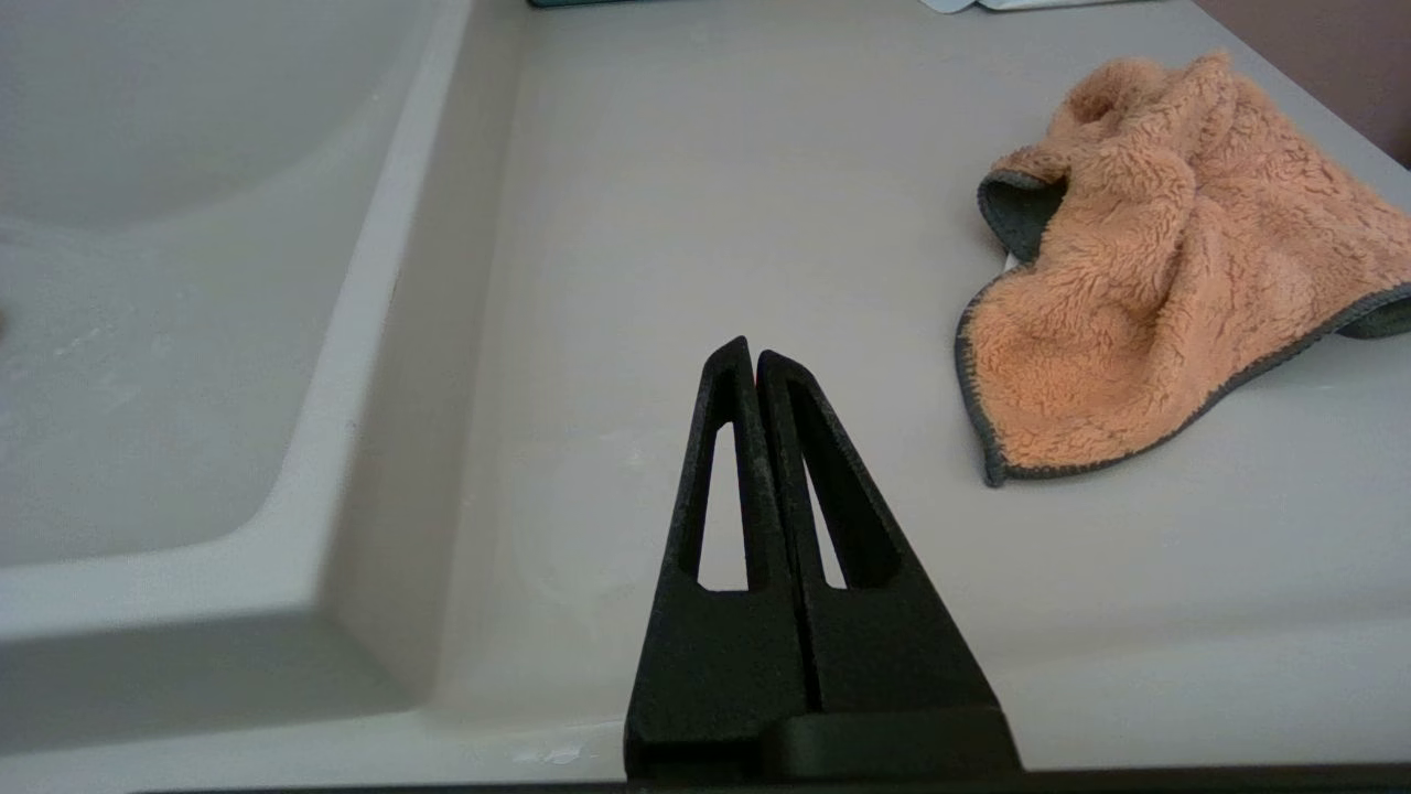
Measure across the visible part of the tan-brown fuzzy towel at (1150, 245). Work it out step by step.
Real size ≈ 14.0 cm
Edges: (958, 333), (1331, 163)
Size in the image = √((1331 - 958)² + (333 - 163)²) = 410 px
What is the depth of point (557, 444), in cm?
23.1
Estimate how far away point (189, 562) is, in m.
0.148
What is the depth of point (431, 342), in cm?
21.4
